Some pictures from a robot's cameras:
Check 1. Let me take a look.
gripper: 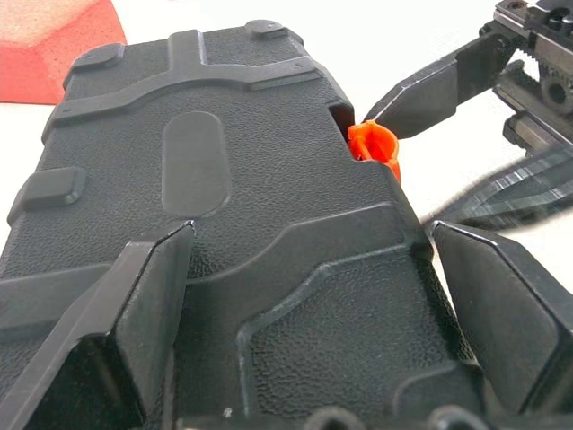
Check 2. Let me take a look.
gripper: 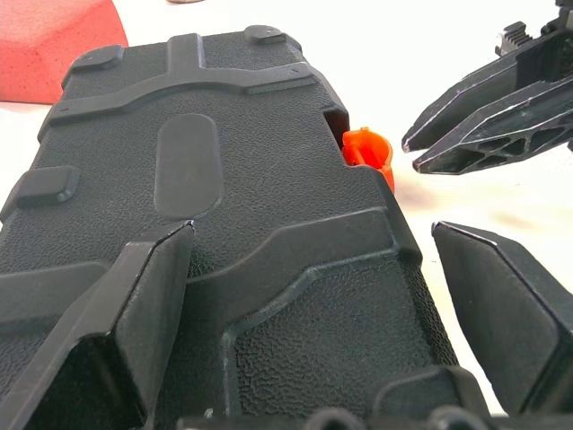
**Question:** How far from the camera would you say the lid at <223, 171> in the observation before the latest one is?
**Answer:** 12.4 centimetres

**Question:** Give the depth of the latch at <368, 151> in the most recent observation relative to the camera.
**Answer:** 14.5 centimetres

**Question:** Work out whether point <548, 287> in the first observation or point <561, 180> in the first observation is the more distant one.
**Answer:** point <561, 180> in the first observation

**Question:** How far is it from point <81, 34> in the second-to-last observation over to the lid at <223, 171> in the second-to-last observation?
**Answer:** 29.3 centimetres

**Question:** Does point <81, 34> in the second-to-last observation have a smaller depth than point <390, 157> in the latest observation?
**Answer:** no

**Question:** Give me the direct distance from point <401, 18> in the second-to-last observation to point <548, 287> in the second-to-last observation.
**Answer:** 36.5 centimetres

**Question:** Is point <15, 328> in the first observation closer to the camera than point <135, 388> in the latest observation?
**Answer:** no

